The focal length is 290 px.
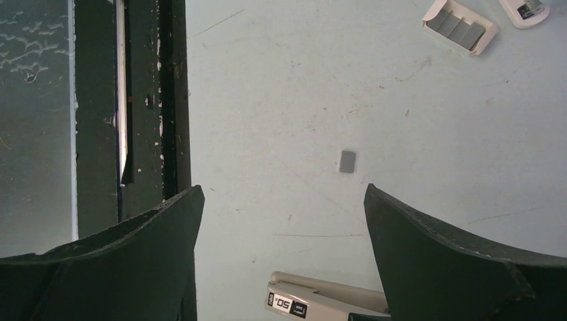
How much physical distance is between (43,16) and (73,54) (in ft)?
0.241

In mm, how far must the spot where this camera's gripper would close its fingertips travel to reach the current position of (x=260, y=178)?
173

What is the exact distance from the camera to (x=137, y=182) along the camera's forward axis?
0.343 metres

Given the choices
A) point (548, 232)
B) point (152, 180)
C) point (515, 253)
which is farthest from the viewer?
point (152, 180)

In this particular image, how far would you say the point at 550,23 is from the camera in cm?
27.5

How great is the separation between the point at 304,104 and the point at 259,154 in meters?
0.074

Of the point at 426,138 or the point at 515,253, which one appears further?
the point at 426,138

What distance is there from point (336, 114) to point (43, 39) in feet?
1.299

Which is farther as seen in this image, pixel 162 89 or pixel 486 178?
pixel 162 89

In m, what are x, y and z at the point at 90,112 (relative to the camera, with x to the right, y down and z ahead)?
(-0.244, -0.061, 0.357)

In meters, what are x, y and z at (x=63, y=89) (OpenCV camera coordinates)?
(-0.286, -0.091, 0.366)

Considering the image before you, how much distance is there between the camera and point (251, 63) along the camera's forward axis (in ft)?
1.074

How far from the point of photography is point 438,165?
0.943ft

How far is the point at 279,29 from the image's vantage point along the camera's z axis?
0.323m

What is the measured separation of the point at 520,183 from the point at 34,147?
56.2 centimetres

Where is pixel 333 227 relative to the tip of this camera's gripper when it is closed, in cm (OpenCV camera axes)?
(5.1, 5.4, 15.4)

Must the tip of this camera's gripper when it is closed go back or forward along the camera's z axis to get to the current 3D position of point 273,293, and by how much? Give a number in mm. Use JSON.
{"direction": "forward", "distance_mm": 129}

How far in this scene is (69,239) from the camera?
0.356 metres

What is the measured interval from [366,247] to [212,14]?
0.316 m

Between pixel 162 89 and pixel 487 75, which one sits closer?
pixel 487 75

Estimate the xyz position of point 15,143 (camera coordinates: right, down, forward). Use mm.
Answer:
(-357, -23, 377)

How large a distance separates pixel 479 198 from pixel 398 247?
0.754 feet

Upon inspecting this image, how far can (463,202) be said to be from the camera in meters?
0.282

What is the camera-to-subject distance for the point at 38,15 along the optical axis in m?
0.379

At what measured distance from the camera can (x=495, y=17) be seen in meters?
0.284

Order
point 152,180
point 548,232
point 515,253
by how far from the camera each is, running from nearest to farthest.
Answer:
point 515,253 < point 548,232 < point 152,180

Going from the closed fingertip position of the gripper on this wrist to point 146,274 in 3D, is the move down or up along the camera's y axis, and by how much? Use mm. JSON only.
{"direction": "down", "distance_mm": 18}
